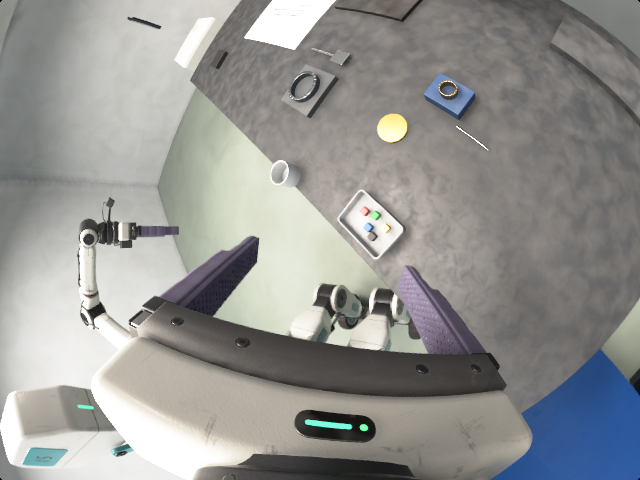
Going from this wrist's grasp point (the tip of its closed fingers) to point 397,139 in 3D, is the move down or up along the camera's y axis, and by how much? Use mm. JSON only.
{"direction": "up", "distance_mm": 237}

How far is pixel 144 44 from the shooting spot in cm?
174.7

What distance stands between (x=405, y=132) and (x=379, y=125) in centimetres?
6.5

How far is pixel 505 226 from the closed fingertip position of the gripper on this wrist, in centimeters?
37.4

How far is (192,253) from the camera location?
261.4cm

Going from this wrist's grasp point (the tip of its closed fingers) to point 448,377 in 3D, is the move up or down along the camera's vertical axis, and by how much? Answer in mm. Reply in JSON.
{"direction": "down", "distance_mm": 24}

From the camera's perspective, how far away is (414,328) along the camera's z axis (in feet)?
3.288

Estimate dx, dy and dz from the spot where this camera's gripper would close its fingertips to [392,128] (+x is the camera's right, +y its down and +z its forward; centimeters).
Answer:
(15.0, -26.6, 26.5)

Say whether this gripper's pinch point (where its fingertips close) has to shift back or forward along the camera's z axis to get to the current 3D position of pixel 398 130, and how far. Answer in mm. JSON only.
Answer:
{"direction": "forward", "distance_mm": 257}

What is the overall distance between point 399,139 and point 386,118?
6.2 centimetres

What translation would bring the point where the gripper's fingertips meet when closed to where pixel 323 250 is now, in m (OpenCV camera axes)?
(0.013, 0.046, 1.326)

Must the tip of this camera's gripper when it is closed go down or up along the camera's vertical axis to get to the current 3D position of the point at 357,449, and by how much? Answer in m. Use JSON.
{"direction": "down", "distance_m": 0.024}

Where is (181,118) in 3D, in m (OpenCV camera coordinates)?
(-2.159, -1.894, 2.979)

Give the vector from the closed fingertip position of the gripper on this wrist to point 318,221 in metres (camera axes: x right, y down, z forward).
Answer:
(-0.019, -0.141, 1.343)

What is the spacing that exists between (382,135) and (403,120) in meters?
0.059

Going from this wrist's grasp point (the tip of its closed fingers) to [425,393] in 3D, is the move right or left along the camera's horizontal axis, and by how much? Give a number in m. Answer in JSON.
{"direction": "right", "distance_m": 0.022}

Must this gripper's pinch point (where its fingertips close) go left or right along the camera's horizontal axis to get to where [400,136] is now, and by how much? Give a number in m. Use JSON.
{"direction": "right", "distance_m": 0.164}

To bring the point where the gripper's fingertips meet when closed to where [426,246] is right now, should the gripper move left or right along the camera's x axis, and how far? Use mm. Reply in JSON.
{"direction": "right", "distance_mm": 205}

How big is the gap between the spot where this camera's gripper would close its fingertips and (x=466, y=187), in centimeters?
35.7

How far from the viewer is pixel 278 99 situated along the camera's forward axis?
678 millimetres
